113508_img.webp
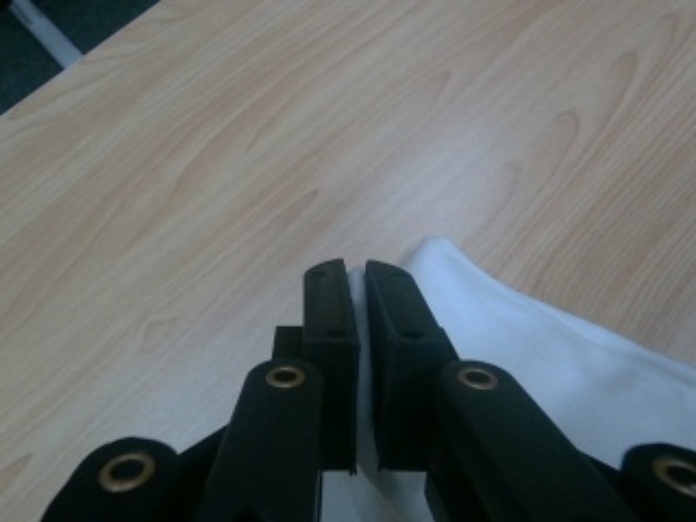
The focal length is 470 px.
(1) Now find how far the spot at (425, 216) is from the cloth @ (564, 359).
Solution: Somewhere around 8.4 centimeters.
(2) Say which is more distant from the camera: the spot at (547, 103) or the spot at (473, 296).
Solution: The spot at (547, 103) is further.
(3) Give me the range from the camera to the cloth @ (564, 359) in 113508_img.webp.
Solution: 17.8 centimeters or so.
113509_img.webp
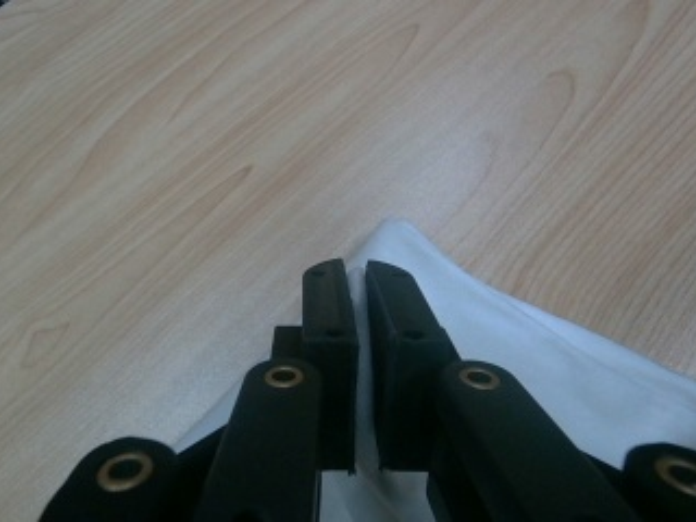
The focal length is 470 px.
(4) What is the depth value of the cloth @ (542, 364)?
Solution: The depth is 13.6 centimeters.
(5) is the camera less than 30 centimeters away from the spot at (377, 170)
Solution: yes
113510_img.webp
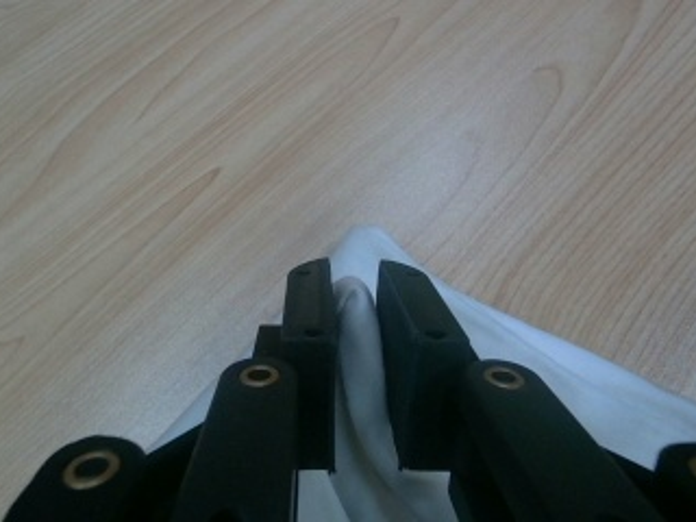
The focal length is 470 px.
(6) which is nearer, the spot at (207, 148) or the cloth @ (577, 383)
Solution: The cloth @ (577, 383), by the look of it.
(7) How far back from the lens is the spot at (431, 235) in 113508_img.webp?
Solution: That's 21.7 centimeters.
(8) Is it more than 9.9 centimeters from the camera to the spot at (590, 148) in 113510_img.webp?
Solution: yes
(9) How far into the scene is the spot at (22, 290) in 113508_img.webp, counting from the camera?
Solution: The camera is 22.5 centimeters from the spot at (22, 290) in 113508_img.webp.
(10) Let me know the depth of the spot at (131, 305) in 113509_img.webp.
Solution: About 16.8 centimeters from the camera.
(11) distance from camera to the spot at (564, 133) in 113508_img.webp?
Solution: Roughly 23.6 centimeters.
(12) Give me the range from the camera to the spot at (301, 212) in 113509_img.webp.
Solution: The depth is 17.7 centimeters.
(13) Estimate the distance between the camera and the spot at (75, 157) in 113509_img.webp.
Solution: It's roughly 19.8 centimeters from the lens.
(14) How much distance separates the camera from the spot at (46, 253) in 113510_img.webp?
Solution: About 16.7 centimeters from the camera.
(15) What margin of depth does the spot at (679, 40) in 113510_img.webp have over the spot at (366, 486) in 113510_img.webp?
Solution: By about 8.1 centimeters.
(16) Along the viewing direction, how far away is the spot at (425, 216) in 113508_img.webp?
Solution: The camera is 22.4 centimeters from the spot at (425, 216) in 113508_img.webp.
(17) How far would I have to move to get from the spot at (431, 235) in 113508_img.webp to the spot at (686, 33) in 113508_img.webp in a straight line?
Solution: Around 17.4 centimeters, point to point.
